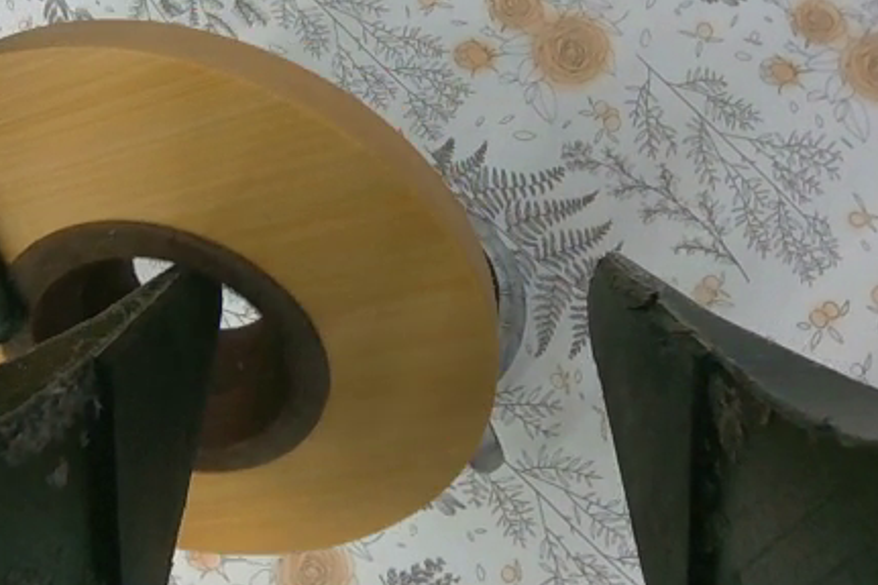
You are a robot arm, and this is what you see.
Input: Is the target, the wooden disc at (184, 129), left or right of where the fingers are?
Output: left
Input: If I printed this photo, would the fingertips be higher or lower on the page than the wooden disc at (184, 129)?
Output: lower
